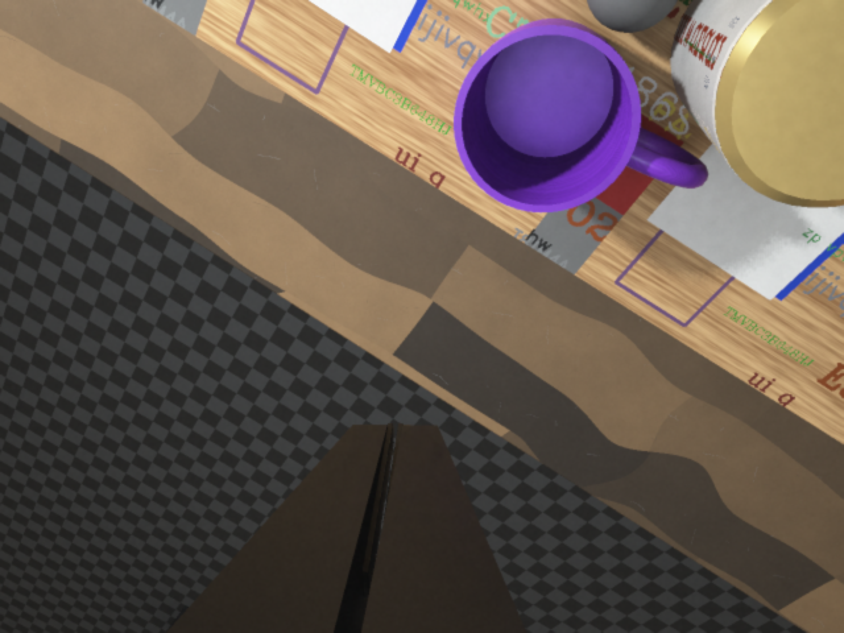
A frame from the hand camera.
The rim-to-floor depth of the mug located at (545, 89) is 6.2 centimeters.
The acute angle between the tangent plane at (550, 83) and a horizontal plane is 0°.
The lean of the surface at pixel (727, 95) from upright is 47°.
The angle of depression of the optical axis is 58°.
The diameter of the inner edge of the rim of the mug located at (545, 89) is 6.7 centimeters.
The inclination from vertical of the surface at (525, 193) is 2°.
